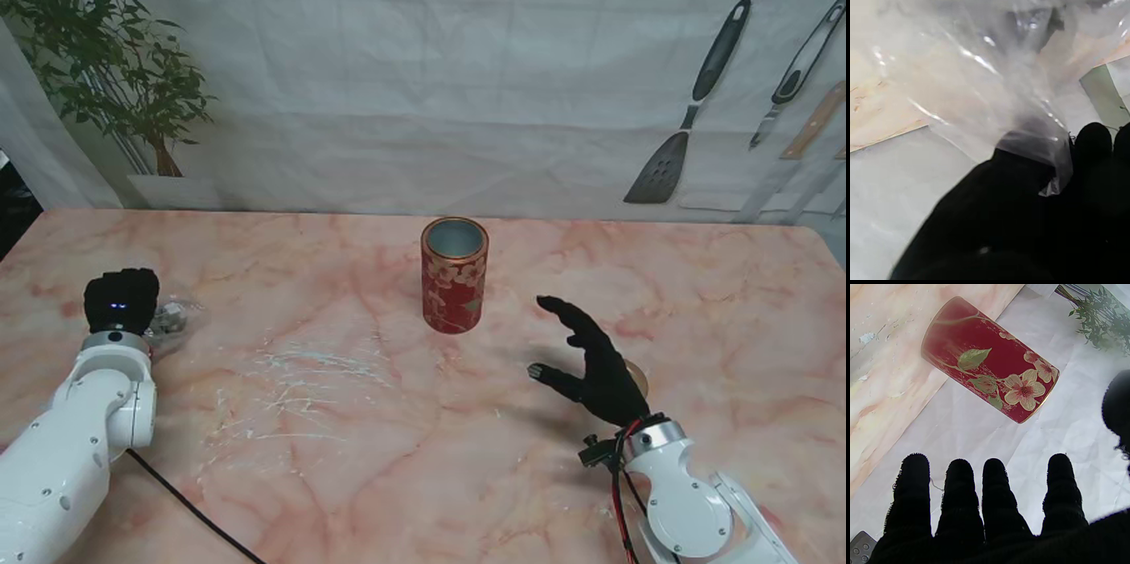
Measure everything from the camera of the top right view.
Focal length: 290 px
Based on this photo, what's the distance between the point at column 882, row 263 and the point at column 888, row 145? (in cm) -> 15.4 centimetres
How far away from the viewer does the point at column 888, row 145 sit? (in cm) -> 44.9 centimetres
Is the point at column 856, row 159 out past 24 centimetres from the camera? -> Yep
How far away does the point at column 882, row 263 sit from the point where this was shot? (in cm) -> 40.7 centimetres
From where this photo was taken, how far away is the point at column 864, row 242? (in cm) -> 41.5 centimetres
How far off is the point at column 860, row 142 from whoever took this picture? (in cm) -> 40.8 centimetres
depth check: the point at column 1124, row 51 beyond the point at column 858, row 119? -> Yep
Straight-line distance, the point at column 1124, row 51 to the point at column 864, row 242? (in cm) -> 44.2 centimetres
